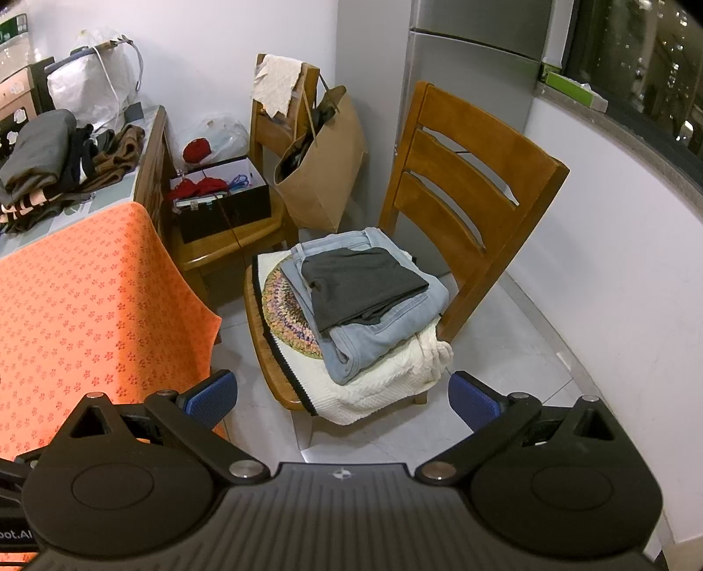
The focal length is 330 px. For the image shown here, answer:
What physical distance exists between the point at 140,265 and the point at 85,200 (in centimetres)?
27.5

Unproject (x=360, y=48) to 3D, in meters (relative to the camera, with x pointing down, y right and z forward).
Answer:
(-0.827, 0.052, 0.870)

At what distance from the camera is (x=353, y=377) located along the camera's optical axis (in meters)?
0.618

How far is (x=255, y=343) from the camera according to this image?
2.296 ft

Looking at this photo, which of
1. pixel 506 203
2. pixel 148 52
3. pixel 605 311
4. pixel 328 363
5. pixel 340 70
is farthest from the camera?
pixel 340 70

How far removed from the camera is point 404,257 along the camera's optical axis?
796 mm

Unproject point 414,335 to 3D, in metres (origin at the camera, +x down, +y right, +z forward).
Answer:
(0.091, 0.152, 0.703)

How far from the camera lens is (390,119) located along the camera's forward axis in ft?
2.903

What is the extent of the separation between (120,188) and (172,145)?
0.628m

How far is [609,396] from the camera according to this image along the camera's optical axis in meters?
0.939

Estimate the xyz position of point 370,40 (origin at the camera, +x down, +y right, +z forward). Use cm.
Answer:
(-80.6, 8.2, 80.4)

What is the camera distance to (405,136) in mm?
699

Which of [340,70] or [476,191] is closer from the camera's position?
[476,191]

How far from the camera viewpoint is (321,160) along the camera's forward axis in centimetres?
78.1

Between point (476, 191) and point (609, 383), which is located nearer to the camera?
point (476, 191)

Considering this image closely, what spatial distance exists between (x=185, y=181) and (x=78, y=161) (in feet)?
1.460

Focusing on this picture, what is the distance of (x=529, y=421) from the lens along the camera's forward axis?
0.226 feet

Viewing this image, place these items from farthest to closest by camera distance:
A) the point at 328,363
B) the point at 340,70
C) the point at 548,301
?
the point at 548,301 > the point at 340,70 > the point at 328,363

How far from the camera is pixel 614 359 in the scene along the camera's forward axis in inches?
35.51

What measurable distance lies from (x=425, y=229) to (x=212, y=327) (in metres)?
0.552

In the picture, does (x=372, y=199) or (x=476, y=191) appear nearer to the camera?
(x=476, y=191)

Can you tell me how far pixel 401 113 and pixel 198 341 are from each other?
0.816m

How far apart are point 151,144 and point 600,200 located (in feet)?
4.484
